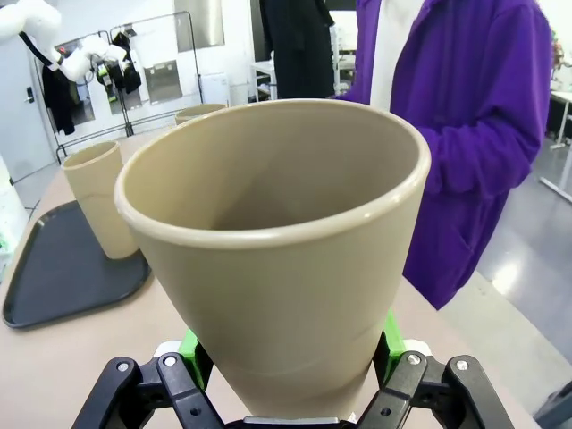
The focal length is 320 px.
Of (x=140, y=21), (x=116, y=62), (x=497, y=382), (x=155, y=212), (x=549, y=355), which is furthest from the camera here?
(x=140, y=21)

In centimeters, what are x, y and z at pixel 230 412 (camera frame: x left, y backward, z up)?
(5.1, -25.0, -16.7)

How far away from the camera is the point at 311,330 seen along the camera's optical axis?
2.76 inches

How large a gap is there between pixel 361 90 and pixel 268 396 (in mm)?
628

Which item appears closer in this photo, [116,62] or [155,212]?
[155,212]

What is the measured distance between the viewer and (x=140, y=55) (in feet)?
10.60

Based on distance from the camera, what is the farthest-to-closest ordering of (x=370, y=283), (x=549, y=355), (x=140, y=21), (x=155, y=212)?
(x=140, y=21)
(x=549, y=355)
(x=155, y=212)
(x=370, y=283)

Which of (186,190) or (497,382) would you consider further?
(497,382)

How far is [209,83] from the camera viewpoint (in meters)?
3.64

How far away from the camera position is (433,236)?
1.803 feet

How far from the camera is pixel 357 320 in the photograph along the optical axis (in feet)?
0.25

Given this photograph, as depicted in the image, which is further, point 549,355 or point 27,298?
point 549,355

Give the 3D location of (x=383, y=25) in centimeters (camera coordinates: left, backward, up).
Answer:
(-17.6, -49.1, 36.1)

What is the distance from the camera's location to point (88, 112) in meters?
3.24

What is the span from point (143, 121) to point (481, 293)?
3.97m

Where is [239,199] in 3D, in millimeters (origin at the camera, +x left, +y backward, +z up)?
(19, -124, 9)

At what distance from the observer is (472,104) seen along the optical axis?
429 millimetres

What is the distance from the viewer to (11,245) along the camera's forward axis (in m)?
0.67

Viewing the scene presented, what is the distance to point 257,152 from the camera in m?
0.12

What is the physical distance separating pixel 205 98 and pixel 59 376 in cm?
395.1

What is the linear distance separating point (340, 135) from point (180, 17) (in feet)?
13.67

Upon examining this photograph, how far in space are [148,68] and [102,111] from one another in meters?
0.78

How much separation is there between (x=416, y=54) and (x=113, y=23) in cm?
391.2
